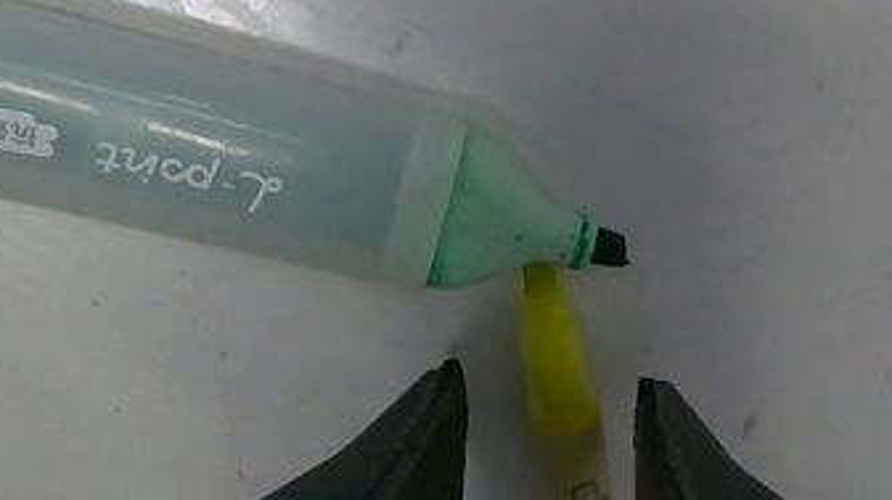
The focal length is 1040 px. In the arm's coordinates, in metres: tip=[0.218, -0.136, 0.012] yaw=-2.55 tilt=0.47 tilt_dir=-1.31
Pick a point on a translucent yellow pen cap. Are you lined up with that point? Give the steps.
Translucent yellow pen cap: pixel (562, 400)
Where the gripper would land: (550, 397)
Gap right in the picture ≈ 0.001 m
Gap up in the picture ≈ 0.000 m
Picture right, in the arm's axes = (cos(yaw), sin(yaw)) = (cos(-2.55), sin(-2.55)) = (-0.830, -0.558)
Picture up, in the arm's axes = (-sin(yaw), cos(yaw)) = (0.558, -0.830)
Move = gap right * picture right + gap up * picture up = 0.001 * (-0.830, -0.558) + 0.000 * (0.558, -0.830) = (-0.001, -0.001) m
Target = tip + move = (0.218, -0.136) + (-0.001, -0.001) = (0.217, -0.137) m
Length of the move = sqrt((-0.001)^2 + (-0.001)^2) = 0.001 m
Lined up (within 0.02 m)? 0.001 < 0.02, so yes
